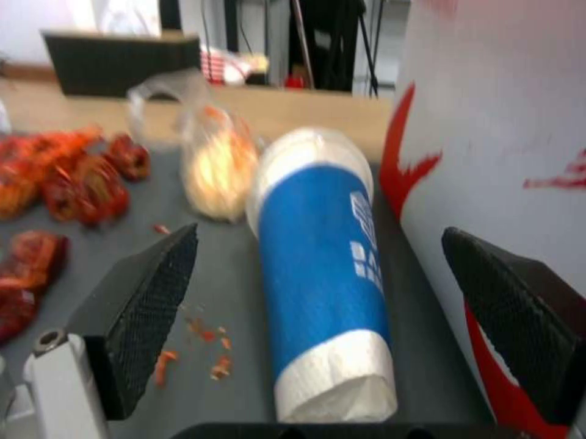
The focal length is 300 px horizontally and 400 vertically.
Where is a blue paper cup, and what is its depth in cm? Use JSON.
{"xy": [324, 269], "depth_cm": 14.9}
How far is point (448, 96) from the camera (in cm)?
17.5
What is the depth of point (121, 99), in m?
0.517
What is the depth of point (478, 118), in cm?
15.0
